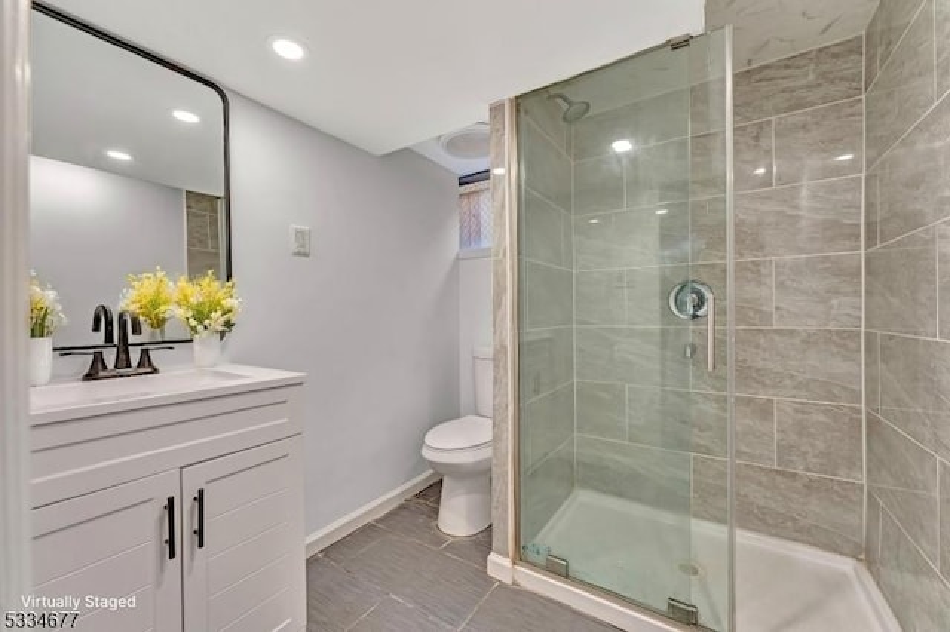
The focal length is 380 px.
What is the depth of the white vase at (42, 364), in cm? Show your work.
Endpoints: (40, 337), (42, 385)
Physical size ≈ 13.4 cm
Size in the image = √((42 - 40)² + (385 - 337)²) = 48 px
Depth = focal length · physical size / size in the image = 380 · 13.4 / 48 = 106.1 cm
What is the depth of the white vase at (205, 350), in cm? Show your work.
Endpoints: (207, 332), (207, 367)
Physical size ≈ 12.8 cm
Size in the image = 367 - 332 = 35 px
Depth = focal length · physical size / size in the image = 380 · 12.8 / 35 = 139.0 cm
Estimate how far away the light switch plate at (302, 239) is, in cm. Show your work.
Endpoints: (301, 225), (301, 256)
Physical size ≈ 14.6 cm
Size in the image = 256 - 225 = 31 px
Depth = focal length · physical size / size in the image = 380 · 14.6 / 31 = 179.0 cm
